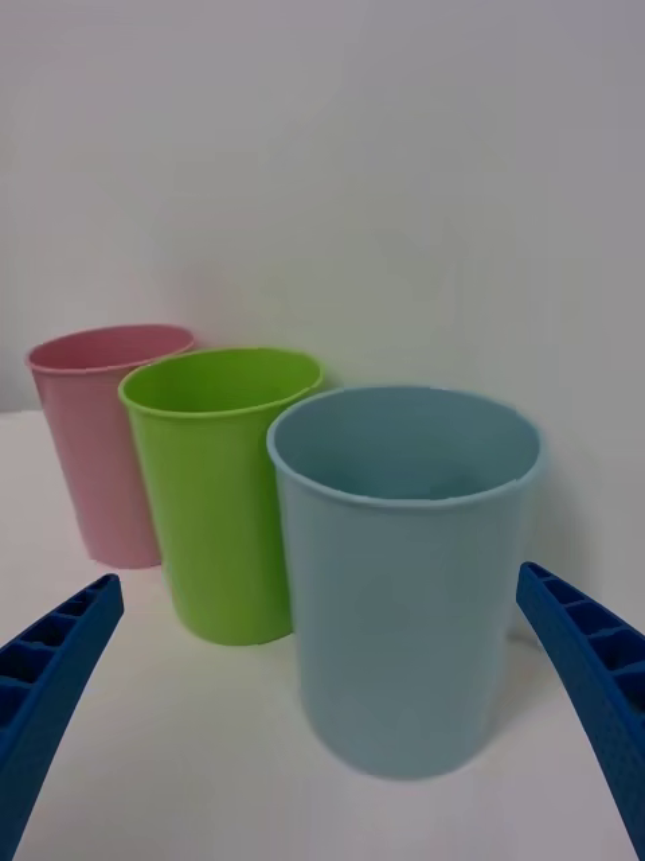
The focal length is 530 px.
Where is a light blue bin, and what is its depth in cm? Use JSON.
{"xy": [403, 593], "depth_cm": 28.0}
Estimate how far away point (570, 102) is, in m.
0.30
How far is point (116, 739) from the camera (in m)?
0.39
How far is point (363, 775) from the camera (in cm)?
35.6
